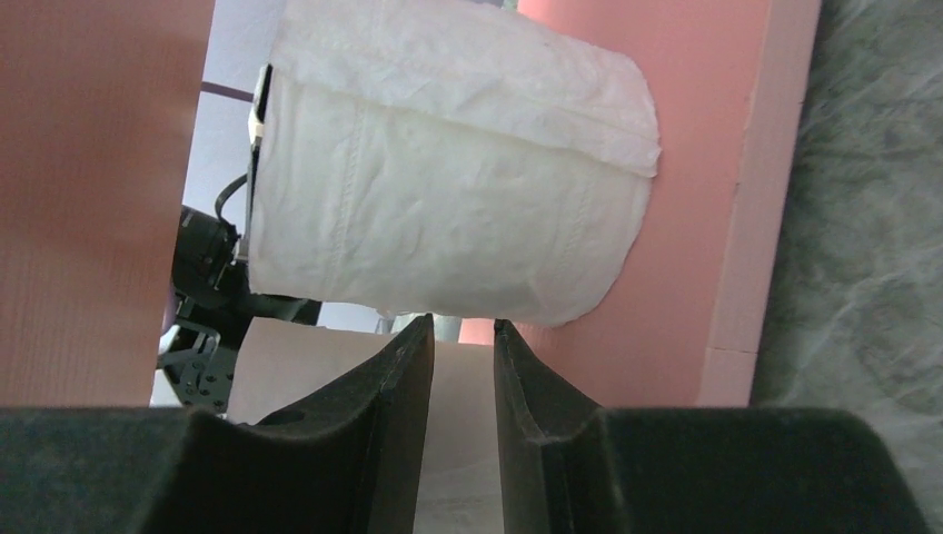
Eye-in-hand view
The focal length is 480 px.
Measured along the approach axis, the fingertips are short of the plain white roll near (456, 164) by 1.4 cm.
